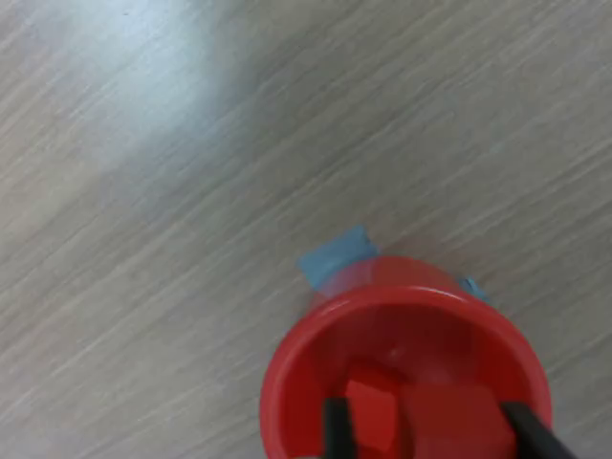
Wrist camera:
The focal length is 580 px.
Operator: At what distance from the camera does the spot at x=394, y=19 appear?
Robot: 9.4 inches.
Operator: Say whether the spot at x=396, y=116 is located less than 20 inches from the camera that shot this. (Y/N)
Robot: Y.
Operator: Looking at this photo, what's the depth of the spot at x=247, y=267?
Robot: 10.5 inches.
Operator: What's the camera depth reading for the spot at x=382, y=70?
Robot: 9.6 inches.
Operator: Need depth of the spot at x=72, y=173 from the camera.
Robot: 10.3 inches.
